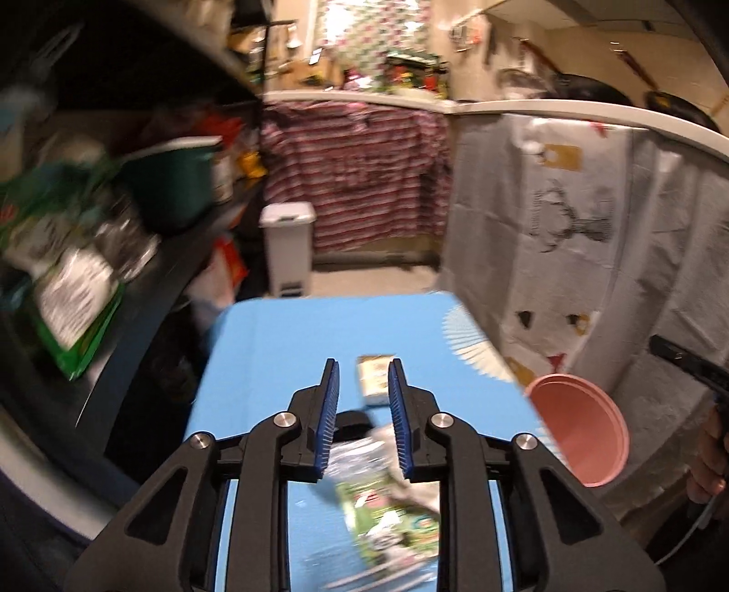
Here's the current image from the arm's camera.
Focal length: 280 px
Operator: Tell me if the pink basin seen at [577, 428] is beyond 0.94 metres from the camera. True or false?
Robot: False
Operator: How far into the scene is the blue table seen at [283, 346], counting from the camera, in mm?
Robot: About 430 millimetres
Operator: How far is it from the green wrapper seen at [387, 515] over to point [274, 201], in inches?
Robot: About 45.7 inches
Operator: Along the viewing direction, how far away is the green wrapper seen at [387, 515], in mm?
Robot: About 219 millimetres
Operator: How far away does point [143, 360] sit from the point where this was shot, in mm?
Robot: About 395 millimetres
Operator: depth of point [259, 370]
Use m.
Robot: About 0.381 metres
